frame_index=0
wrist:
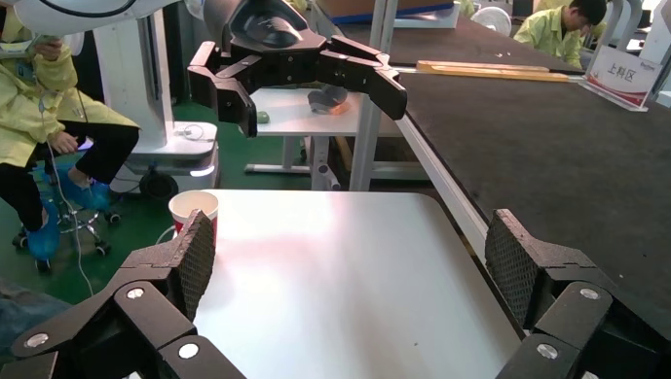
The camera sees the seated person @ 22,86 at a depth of 149.2 cm.
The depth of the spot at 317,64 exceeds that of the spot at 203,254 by 20.0 cm.
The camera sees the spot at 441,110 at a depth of 87.1 cm.
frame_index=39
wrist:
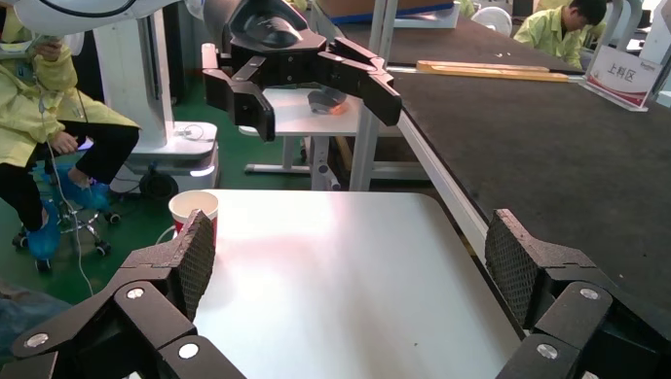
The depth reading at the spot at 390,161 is 125.0 cm.
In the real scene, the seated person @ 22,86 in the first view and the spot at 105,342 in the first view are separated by 181.9 cm, point to point.
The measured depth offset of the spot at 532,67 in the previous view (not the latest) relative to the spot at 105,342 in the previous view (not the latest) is 108.7 cm.
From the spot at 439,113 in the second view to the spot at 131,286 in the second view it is 81.7 cm.
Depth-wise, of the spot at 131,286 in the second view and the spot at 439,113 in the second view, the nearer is the spot at 131,286 in the second view.
